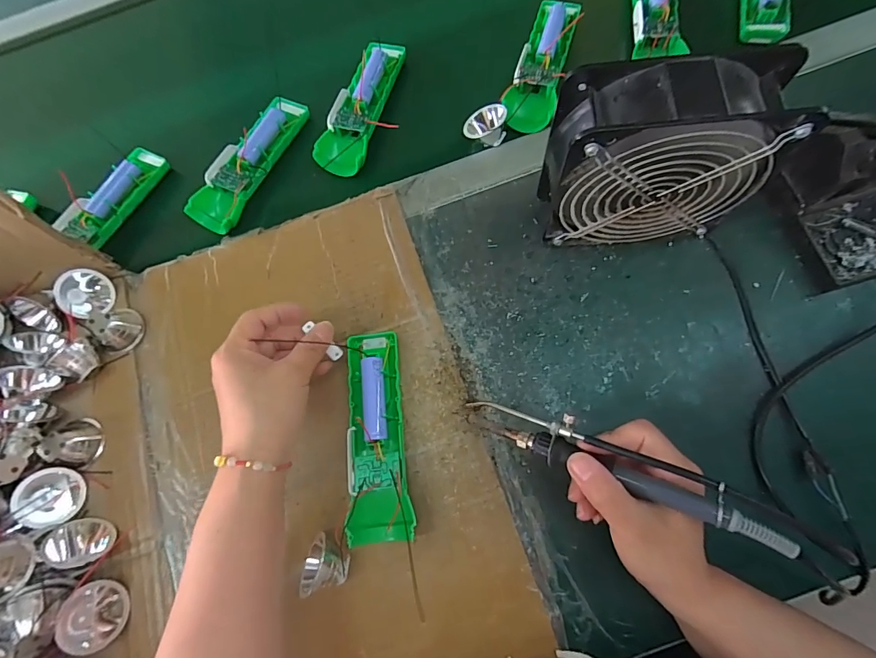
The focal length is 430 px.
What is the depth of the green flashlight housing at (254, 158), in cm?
43.3
